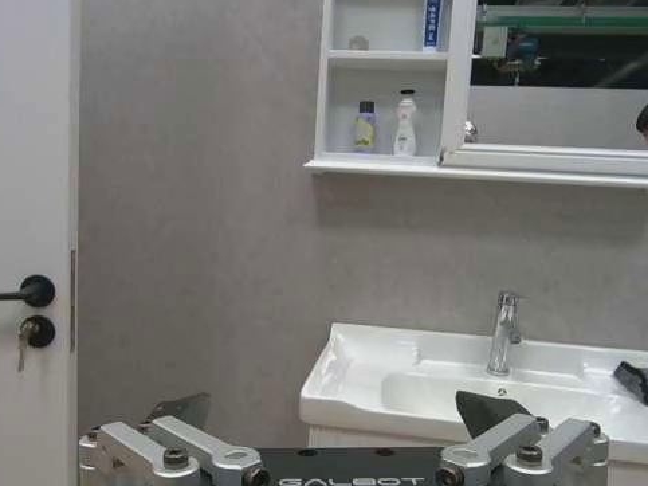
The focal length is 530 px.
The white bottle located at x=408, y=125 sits 111.3cm from the camera.
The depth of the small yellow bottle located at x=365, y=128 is 110.6cm.
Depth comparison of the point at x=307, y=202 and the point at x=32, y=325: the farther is the point at x=307, y=202.
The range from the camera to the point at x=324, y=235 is 124.5cm.
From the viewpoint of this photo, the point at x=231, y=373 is 129.0cm away.
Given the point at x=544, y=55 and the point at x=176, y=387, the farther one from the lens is the point at x=176, y=387.
